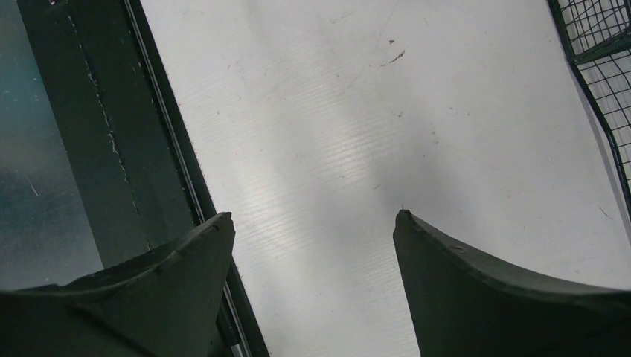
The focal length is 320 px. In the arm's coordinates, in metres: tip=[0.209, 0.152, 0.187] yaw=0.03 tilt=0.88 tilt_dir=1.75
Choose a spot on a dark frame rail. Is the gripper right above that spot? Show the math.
Dark frame rail: pixel (112, 134)
Where the gripper would land: (346, 197)
Gap right in the image ≈ -0.269 m
Gap up in the image ≈ 0.072 m
Image right, in the arm's axes = (cos(yaw), sin(yaw)) = (cos(0.03), sin(0.03)) = (1.000, 0.030)
Image up, in the arm's axes = (-sin(yaw), cos(yaw)) = (-0.030, 1.000)
Move = gap right · image right + gap up · image up = -0.269 · (1.000, 0.030) + 0.072 · (-0.030, 1.000) = (-0.271, 0.064) m
Goal = tip + move = (0.209, 0.152) + (-0.271, 0.064) = (-0.062, 0.216) m
Length of the move = √((-0.271)² + 0.064²) = 0.278 m
Lined up (within 0.02 m)? 0.278 ≥ 0.02, so no
